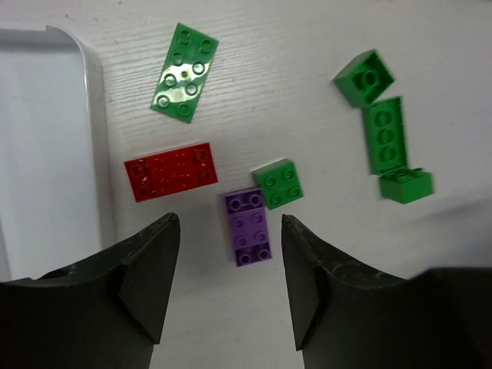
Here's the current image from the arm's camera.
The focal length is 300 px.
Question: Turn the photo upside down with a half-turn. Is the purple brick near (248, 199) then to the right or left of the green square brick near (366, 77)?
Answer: Right

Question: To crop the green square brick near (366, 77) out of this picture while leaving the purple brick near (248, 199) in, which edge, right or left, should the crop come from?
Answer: Right

